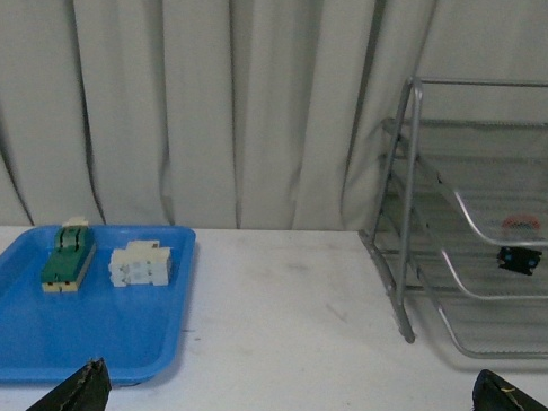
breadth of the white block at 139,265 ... 7.9 cm
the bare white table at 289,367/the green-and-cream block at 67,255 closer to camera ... the bare white table
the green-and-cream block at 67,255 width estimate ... 5.5 cm
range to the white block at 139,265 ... 59.6 cm
